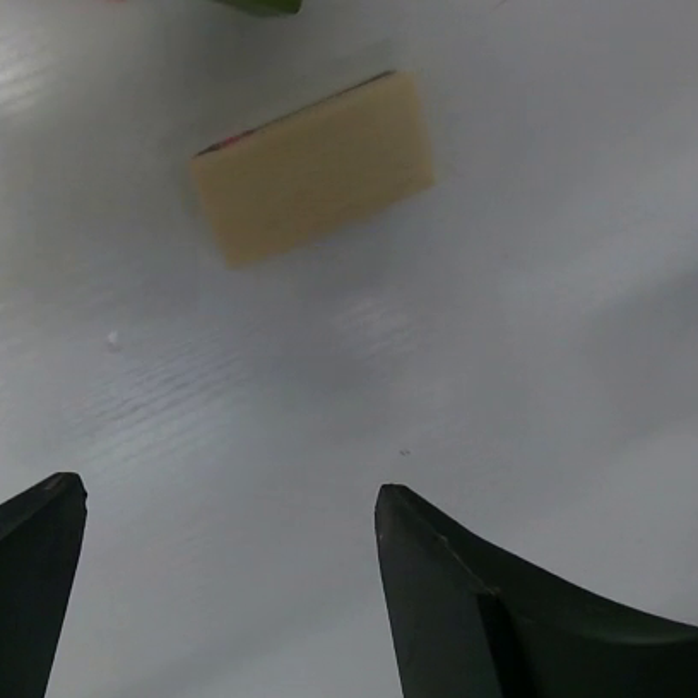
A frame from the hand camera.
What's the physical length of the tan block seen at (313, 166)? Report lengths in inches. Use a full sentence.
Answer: End to end, the tan block seen at (313, 166) spans about 2.4 inches.
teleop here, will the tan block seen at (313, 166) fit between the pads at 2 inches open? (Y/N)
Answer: Y
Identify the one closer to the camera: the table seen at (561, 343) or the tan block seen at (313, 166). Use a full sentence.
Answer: Of the table seen at (561, 343) and the tan block seen at (313, 166), the one in front from the camera's view is the tan block.
